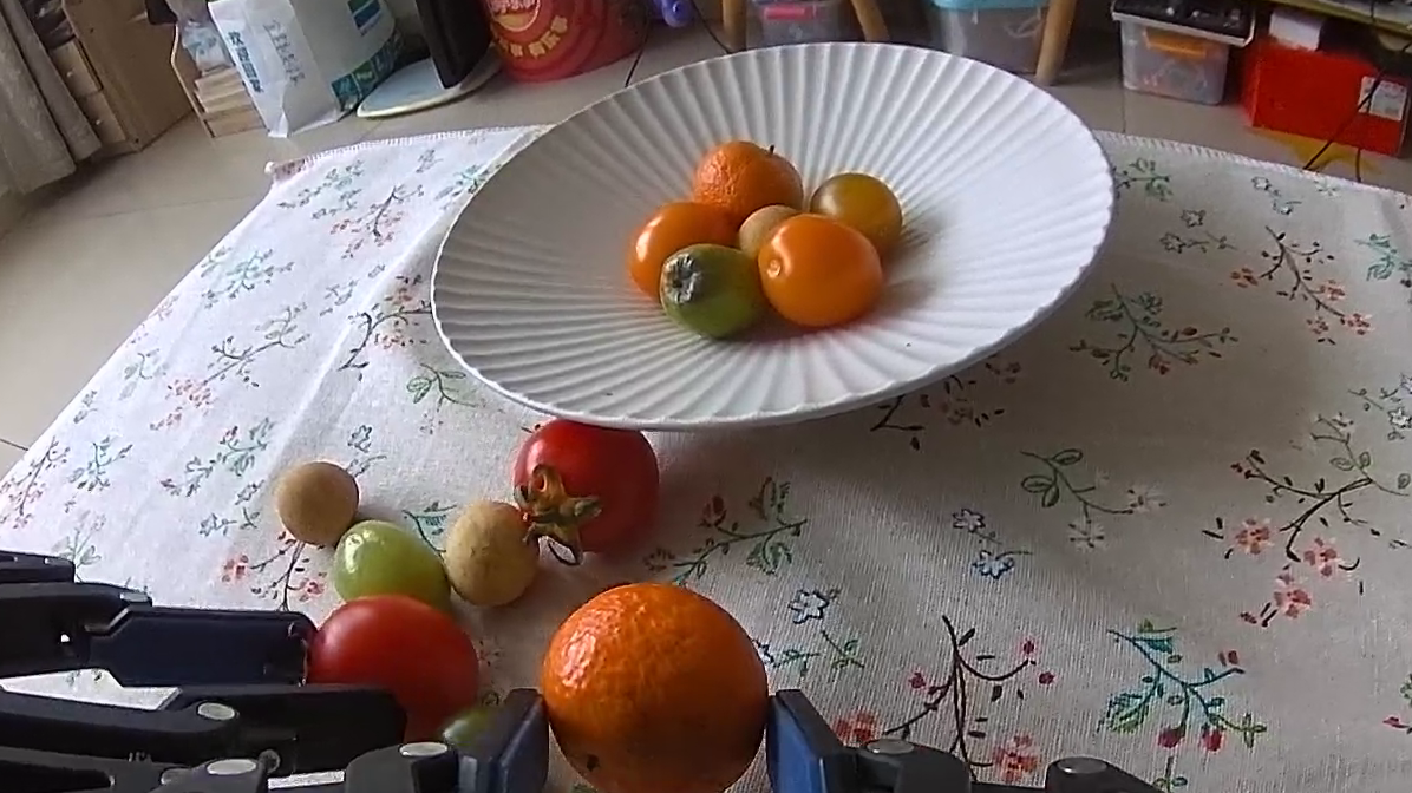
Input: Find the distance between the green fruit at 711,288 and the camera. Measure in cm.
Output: Depth: 24.0 cm.
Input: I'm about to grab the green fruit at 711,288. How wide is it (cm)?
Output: Maybe 2.8 cm.
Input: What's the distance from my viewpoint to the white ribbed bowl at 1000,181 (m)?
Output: 0.247 m or so.
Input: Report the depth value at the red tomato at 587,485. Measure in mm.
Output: Around 211 mm.
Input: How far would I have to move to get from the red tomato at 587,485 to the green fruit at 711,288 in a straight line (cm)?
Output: Around 7.0 cm, point to point.
